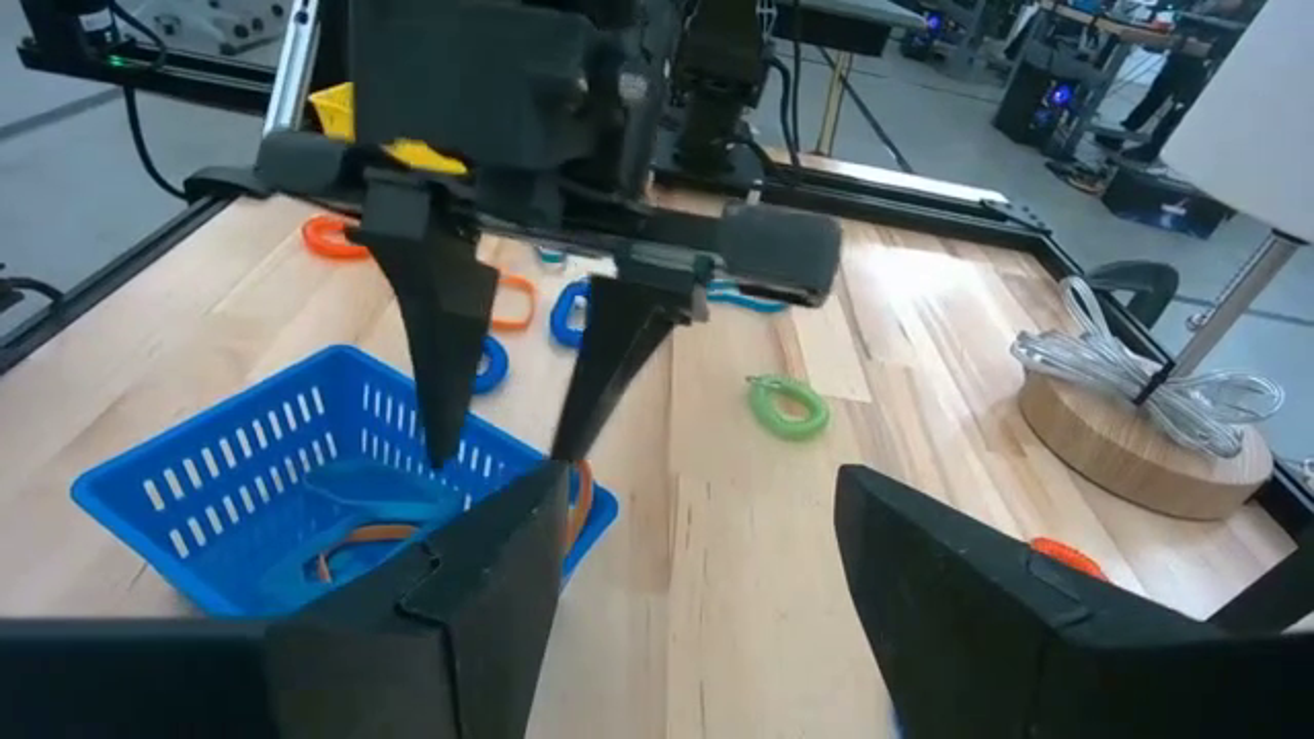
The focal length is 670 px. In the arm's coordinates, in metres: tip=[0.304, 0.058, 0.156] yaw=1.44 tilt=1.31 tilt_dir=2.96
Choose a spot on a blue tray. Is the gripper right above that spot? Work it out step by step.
Blue tray: pixel (243, 491)
Where the gripper would land: below the image
Gap right in the image: about -0.157 m
Gap up in the image: about 0.114 m
Image right, in the arm's axes = (cos(yaw), sin(yaw)) = (cos(1.44), sin(1.44)) = (0.130, 0.991)
Image up, in the arm's axes = (-sin(yaw), cos(yaw)) = (-0.991, 0.130)
Move = gap right * image right + gap up * image up = -0.157 * (0.130, 0.991) + 0.114 * (-0.991, 0.130) = (-0.133, -0.141) m
Target = tip + move = (0.304, 0.058) + (-0.133, -0.141) = (0.171, -0.083) m
Distance to move = sqrt((-0.133)^2 + (-0.141)^2) = 0.194 m
Lined up (within 0.02 m)? 0.194 >= 0.02, so no
